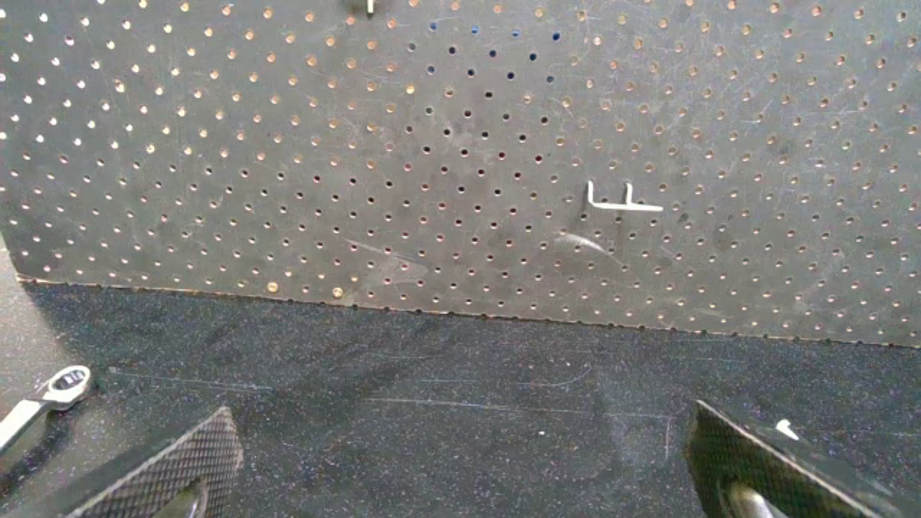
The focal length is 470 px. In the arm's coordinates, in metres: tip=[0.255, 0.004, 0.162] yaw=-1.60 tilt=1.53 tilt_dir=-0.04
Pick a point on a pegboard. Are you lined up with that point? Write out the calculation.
Pegboard: pixel (311, 151)
Spot straight below the gripper: below the image
Error right in the image ≈ -0.112 m
Error up in the image ≈ 0.249 m
Image right, in the arm's axes = (cos(yaw), sin(yaw)) = (cos(-1.60), sin(-1.60)) = (-0.029, -1.000)
Image up, in the arm's axes = (-sin(yaw), cos(yaw)) = (1.000, -0.029)
Move = error right · image right + error up · image up = -0.112 · (-0.029, -1.000) + 0.249 · (1.000, -0.029) = (0.252, 0.105) m
Target = tip + move = (0.255, 0.004) + (0.252, 0.105) = (0.507, 0.109) m
Distance to move = √(0.252² + 0.105²) = 0.273 m
Lined up (within 0.02 m)? 0.273 ≥ 0.02, so no
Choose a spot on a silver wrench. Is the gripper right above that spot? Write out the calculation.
Silver wrench: pixel (68, 386)
Spot straight below the gripper: below the image
Error right in the image ≈ -0.236 m
Error up in the image ≈ 0.133 m
Image right, in the arm's axes = (cos(yaw), sin(yaw)) = (cos(-1.60), sin(-1.60)) = (-0.029, -1.000)
Image up, in the arm's axes = (-sin(yaw), cos(yaw)) = (1.000, -0.029)
Move = error right · image right + error up · image up = -0.236 · (-0.029, -1.000) + 0.133 · (1.000, -0.029) = (0.140, 0.232) m
Target = tip + move = (0.255, 0.004) + (0.140, 0.232) = (0.395, 0.236) m
Distance to move = √(0.140² + 0.232²) = 0.271 m
Lined up (within 0.02 m)? 0.271 ≥ 0.02, so no
